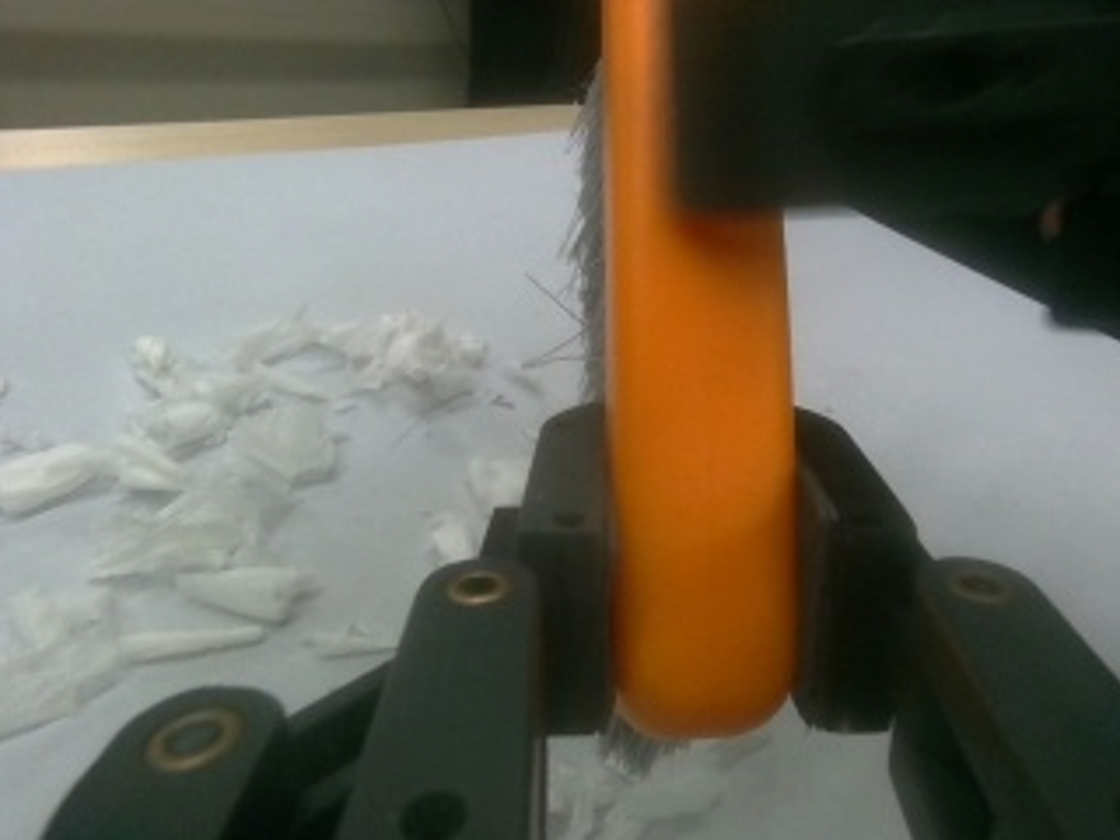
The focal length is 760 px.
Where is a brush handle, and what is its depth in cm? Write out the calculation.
Location: (701, 460)
Edge pixels: (606, 370), (788, 365)
Size in pixels = √((788 - 606)² + (370 - 365)²) = 182 px
True size ≈ 2.1 cm
Distance = focal length × true size / size in pixels = 760 × 2.1 / 182 = 8.8 cm
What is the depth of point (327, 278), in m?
0.302
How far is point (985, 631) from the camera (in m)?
0.064
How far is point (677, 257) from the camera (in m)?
0.086
